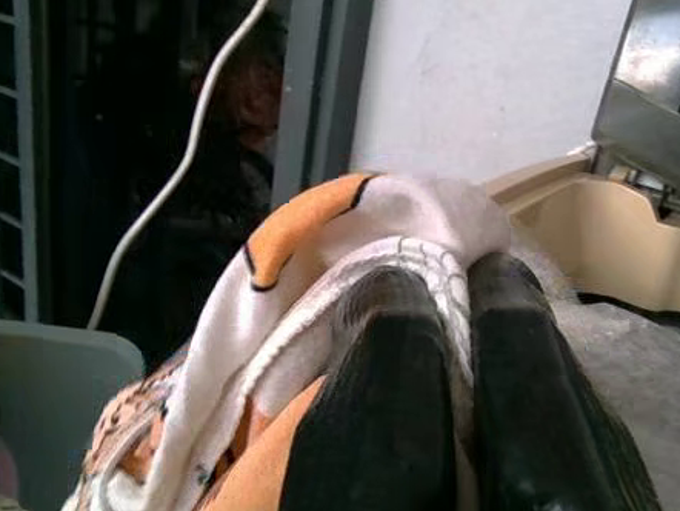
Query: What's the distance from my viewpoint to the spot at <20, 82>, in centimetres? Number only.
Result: 111.0
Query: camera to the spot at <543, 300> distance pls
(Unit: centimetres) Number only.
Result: 8.1
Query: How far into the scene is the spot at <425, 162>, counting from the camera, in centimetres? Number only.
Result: 70.8
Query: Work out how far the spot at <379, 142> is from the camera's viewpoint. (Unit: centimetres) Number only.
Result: 73.9
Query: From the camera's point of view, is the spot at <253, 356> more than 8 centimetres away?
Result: Yes
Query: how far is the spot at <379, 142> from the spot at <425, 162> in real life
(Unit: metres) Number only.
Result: 0.065
